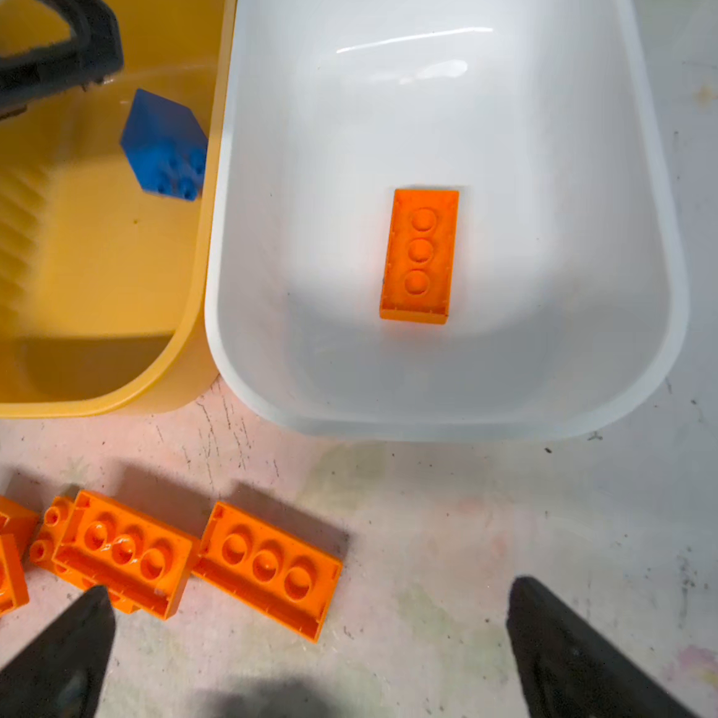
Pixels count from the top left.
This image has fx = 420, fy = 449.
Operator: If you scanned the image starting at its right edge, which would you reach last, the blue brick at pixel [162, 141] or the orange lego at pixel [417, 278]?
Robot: The blue brick.
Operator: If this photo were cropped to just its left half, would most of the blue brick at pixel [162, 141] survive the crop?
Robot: Yes.
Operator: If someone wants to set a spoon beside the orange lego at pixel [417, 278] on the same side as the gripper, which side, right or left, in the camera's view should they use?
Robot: Left.
